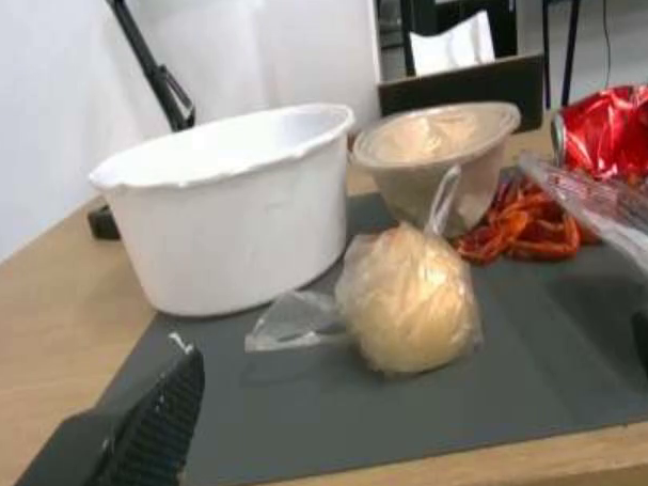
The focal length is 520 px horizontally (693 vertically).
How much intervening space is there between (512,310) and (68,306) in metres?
0.412

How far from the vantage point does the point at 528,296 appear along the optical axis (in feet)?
1.107

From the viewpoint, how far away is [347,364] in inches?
12.41

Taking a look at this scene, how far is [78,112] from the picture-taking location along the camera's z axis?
863mm

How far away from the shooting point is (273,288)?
0.406 metres

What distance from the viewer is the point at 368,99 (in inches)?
30.82

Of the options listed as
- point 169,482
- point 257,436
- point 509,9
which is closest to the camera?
point 169,482

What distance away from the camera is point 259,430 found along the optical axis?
0.282 m

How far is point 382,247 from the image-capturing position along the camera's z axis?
0.291 metres

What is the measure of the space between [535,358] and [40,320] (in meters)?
0.440

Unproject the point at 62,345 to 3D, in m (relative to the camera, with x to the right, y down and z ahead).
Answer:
(-0.214, 0.065, 0.443)

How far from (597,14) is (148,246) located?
111.11 inches

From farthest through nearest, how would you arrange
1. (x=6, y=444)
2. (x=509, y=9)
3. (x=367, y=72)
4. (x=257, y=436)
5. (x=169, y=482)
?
(x=509, y=9), (x=367, y=72), (x=6, y=444), (x=257, y=436), (x=169, y=482)

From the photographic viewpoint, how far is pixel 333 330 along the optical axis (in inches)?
12.71

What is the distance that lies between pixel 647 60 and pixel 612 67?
0.181m

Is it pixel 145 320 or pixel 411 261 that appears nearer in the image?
pixel 411 261

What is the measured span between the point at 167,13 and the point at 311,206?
519mm

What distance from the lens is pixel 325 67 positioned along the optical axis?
2.517 feet

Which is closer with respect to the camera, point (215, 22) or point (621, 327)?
point (621, 327)

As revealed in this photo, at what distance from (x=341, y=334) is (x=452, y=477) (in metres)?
0.110

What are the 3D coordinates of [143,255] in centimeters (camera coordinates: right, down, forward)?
(-13.5, 0.8, 40.7)

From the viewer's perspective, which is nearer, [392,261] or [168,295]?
[392,261]

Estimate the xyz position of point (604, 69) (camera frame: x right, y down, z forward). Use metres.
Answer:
(1.489, -0.687, 2.668)
